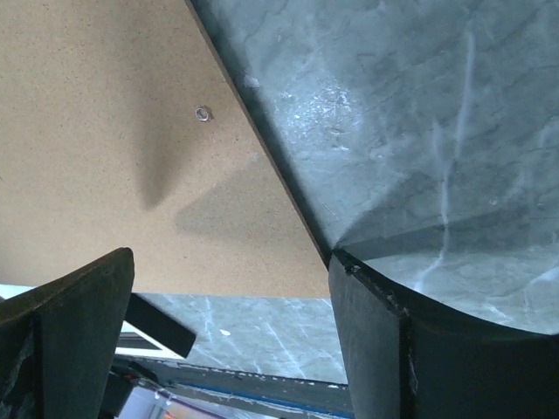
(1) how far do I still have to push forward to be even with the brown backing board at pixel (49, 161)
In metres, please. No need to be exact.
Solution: For the fingertips to be even with the brown backing board at pixel (49, 161), the arm must advance 0.03 m.
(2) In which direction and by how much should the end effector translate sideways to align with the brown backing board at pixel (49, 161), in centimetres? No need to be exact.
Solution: Taken left-right from the claw, the brown backing board at pixel (49, 161) is located 8 cm to the left.
